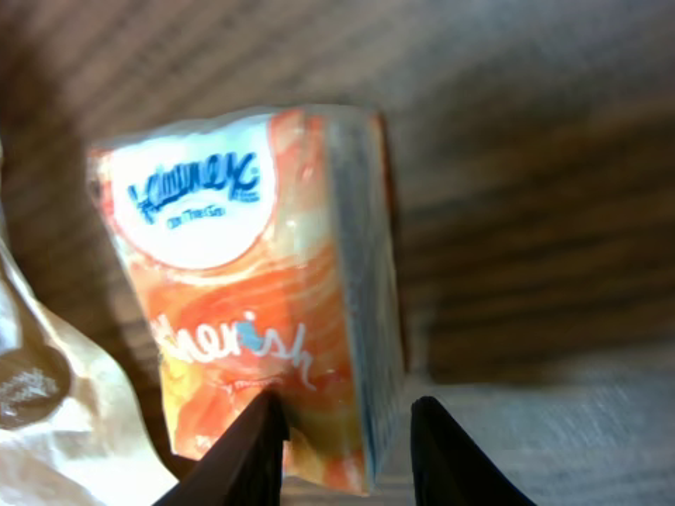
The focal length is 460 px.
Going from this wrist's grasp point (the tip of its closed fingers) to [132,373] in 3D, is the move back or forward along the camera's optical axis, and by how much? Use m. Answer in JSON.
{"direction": "forward", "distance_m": 0.047}

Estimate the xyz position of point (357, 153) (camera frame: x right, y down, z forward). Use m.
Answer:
(0.004, -0.018, 0.083)

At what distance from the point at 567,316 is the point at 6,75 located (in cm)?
15.4

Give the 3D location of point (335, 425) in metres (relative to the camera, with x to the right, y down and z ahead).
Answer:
(0.000, 0.031, 0.083)

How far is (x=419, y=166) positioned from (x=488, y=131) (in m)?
0.015

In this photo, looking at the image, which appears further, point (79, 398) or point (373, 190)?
point (79, 398)

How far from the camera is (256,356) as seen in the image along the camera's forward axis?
0.276 ft

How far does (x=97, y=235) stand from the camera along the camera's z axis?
13.1 centimetres

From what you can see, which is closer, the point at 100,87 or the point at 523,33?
the point at 523,33

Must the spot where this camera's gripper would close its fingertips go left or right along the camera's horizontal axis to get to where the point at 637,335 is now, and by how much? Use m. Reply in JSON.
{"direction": "right", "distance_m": 0.055}

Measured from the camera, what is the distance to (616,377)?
90mm

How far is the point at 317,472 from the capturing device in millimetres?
88

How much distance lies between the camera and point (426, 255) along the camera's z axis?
3.85 inches

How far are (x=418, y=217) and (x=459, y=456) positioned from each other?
0.158 ft

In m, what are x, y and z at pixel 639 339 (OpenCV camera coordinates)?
(0.059, 0.017, 0.087)

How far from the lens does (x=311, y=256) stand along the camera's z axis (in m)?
0.075

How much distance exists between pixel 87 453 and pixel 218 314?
7.2 cm

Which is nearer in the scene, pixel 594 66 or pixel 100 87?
pixel 594 66

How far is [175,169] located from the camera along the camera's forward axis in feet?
0.259

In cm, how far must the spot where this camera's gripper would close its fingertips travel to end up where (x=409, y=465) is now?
3.1

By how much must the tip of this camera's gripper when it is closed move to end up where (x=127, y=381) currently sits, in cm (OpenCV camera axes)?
(-6.5, 0.3, 3.9)

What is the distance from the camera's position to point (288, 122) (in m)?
0.071

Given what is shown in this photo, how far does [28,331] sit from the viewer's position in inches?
4.67

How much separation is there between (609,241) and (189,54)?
3.86 inches

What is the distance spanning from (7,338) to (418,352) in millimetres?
102
